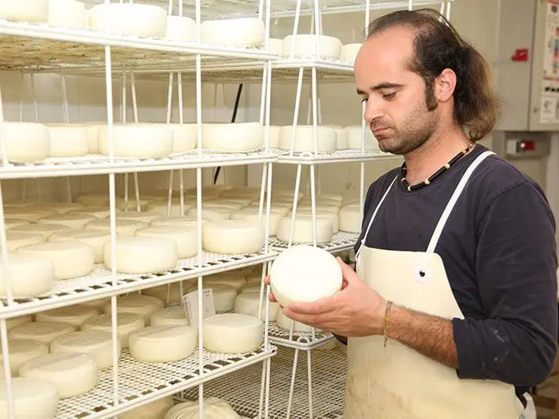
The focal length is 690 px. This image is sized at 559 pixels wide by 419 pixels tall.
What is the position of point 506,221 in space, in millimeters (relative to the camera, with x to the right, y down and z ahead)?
(492, 25, 1512)

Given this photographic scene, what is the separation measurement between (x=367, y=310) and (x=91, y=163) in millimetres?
712

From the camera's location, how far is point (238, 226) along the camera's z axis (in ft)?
6.94

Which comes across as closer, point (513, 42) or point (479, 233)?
point (479, 233)

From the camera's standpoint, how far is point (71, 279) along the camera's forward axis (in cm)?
172

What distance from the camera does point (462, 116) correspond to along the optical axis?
69.9 inches

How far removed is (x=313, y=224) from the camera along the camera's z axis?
2.25m

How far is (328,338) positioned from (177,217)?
2.12ft

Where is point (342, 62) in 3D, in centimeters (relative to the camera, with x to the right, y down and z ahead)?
(21, -48, 227)

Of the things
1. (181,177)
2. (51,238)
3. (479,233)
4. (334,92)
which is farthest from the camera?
(334,92)

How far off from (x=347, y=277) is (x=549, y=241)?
454 millimetres

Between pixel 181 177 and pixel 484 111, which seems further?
pixel 181 177

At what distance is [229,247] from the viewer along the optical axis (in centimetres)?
206

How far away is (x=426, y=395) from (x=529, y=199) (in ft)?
1.74

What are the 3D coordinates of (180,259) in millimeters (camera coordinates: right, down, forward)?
(-289, 145, 2014)

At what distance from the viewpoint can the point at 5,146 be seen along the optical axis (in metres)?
1.43

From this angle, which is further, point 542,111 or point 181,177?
point 542,111

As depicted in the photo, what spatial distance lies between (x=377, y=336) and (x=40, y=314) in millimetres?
1047

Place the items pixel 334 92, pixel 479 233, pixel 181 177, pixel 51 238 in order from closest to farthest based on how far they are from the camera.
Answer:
1. pixel 479 233
2. pixel 51 238
3. pixel 181 177
4. pixel 334 92

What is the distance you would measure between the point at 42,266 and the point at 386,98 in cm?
90

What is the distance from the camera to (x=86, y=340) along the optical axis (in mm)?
1940

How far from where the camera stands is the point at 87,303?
2.29m

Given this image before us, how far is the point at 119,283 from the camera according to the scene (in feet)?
5.65
